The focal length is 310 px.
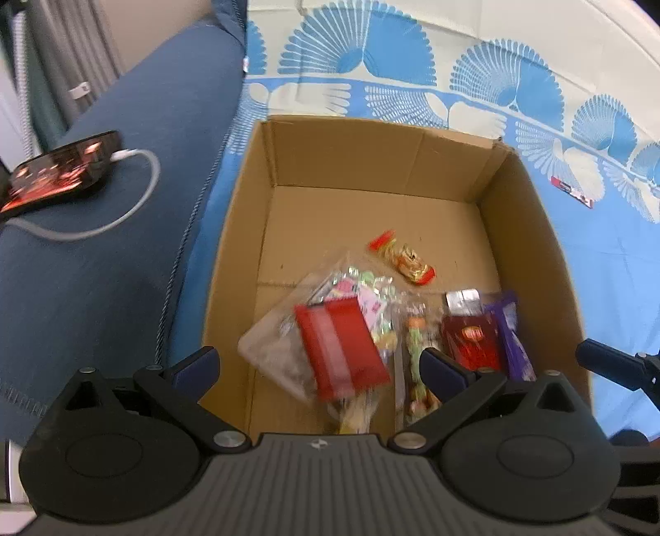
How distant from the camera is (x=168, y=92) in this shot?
0.963 ft

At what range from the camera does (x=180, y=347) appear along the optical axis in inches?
11.41

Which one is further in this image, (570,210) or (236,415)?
(570,210)

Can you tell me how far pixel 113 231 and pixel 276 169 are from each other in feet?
0.631

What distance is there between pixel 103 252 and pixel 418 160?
319 millimetres

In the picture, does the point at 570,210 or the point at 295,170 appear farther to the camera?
the point at 570,210

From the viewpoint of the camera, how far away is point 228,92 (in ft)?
1.276

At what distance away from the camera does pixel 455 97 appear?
428mm

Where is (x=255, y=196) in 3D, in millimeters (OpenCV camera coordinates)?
(-62, -74, 276)

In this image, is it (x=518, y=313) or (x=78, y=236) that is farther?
(x=518, y=313)

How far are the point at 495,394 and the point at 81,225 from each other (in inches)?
10.95

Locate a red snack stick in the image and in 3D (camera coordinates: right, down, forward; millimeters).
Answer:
(571,191), at (459, -153, 411)

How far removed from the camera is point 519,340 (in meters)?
0.261

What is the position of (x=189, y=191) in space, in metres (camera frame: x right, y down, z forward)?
(-0.148, -0.094, 0.313)

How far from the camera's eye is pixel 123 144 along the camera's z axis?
0.224 meters

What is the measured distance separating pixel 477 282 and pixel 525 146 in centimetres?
35.9

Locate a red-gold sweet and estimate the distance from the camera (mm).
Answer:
(401, 259), 310 mm

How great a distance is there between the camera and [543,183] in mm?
419

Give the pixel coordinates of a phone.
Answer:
(62, 170)

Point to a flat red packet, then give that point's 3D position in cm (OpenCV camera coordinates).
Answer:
(342,351), at (1.5, 5.7, 22.7)

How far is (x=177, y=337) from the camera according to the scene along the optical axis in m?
0.296

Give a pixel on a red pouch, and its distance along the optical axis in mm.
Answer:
(469,337), 248 mm

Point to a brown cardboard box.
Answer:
(248, 231)
